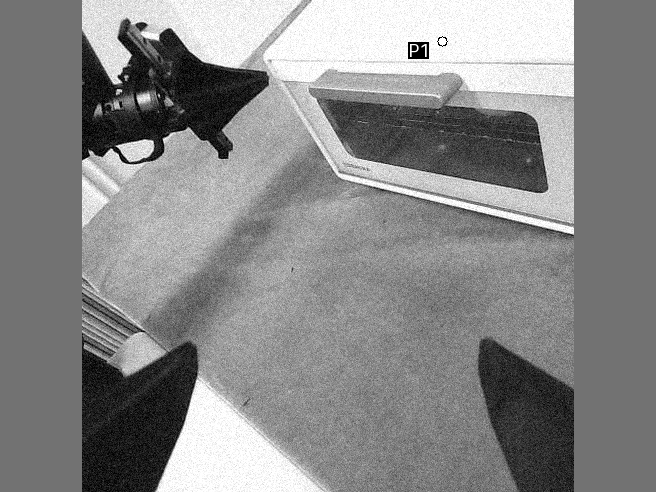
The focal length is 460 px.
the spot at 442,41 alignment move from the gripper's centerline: 7.4 cm to the right and 8.7 cm up.
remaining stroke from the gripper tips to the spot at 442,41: 25.5 cm.
